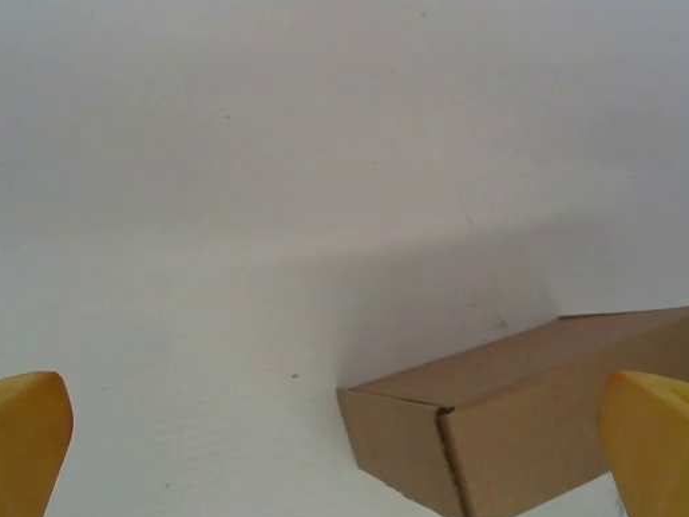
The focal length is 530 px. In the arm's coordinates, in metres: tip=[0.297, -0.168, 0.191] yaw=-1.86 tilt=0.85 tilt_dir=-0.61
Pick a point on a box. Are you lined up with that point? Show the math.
Box: at (551, 417)
Where the gripper would land if lowered straight down: (218, 389)
Error right in the image ≈ 0.098 m
Error up in the image ≈ -0.008 m
Image right, in the arm's axes = (cos(yaw), sin(yaw)) = (cos(-1.86), sin(-1.86)) = (-0.285, -0.958)
Image up, in the arm's axes = (-sin(yaw), cos(yaw)) = (0.958, -0.285)
Move = error right × image right + error up × image up = 0.098 × (-0.285, -0.958) + (-0.008) × (0.958, -0.285) = (-0.036, -0.092) m
Goal = tip + move = (0.297, -0.168) + (-0.036, -0.092) = (0.261, -0.260) m
Distance to move = √((-0.036)² + (-0.092)²) = 0.099 m
Lined up (within 0.02 m)? 0.099 ≥ 0.02, so no
